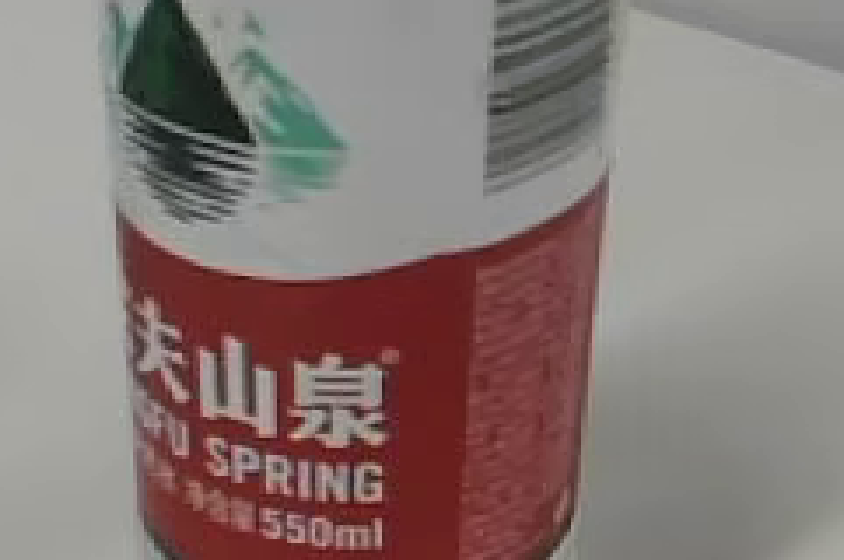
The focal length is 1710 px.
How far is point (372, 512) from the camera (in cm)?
21.8
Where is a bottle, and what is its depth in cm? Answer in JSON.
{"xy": [362, 246], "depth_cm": 19.5}
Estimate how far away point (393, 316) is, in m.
0.200
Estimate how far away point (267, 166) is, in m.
0.193
